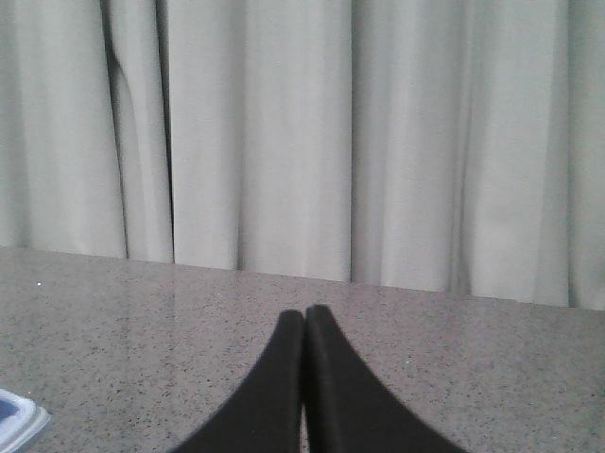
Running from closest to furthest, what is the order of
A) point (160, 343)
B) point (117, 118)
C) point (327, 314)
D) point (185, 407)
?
point (327, 314), point (185, 407), point (160, 343), point (117, 118)

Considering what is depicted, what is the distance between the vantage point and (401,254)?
25.19 inches

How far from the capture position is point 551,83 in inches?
22.44

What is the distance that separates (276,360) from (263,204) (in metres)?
0.59

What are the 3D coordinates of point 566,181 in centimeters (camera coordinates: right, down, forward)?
(33.3, -4.5, 59.6)

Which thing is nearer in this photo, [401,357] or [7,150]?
[401,357]

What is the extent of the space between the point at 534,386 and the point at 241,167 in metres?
0.45

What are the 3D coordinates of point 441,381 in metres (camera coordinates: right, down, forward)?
(0.125, 0.152, 0.429)

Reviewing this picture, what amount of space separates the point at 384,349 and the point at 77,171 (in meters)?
0.51

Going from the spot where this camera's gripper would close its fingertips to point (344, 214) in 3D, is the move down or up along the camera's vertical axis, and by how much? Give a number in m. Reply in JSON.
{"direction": "up", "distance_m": 0.035}

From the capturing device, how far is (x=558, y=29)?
55.6 cm

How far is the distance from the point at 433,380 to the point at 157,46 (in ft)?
1.78

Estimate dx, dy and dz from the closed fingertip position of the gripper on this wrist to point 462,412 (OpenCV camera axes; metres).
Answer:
(0.129, 0.130, 0.268)

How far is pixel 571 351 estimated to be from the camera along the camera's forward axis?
0.50m

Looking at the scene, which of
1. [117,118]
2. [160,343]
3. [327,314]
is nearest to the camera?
[327,314]

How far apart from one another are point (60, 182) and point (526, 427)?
26.59 inches

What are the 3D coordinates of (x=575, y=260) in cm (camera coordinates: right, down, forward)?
(35.8, 5.8, 62.0)

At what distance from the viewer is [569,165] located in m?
0.59

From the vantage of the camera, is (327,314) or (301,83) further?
(301,83)

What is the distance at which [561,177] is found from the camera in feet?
1.95

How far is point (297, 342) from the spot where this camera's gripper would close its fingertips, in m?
0.02

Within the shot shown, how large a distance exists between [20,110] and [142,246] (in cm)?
27.6

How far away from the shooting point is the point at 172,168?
666mm

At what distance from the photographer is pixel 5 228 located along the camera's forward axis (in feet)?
2.39

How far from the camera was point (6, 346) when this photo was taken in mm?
447

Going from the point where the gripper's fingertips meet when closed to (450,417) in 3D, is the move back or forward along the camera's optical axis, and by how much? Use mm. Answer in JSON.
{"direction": "forward", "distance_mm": 262}
